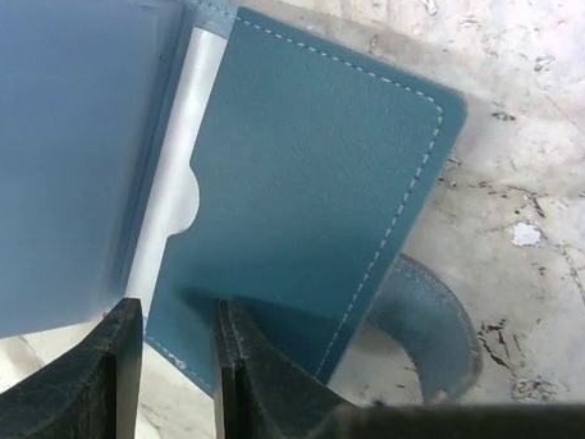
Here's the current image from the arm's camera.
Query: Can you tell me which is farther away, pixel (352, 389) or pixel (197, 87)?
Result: pixel (352, 389)
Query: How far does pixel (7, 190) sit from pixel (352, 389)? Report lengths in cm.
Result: 10.8
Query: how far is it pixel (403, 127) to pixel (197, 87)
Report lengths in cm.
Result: 5.3
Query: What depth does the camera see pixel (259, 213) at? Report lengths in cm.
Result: 13.7
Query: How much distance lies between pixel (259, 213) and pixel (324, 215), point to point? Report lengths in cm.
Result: 1.7
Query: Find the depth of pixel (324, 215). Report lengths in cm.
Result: 13.0
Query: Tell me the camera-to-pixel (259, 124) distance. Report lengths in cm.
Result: 13.3
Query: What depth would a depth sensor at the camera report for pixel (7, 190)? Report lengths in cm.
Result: 12.0
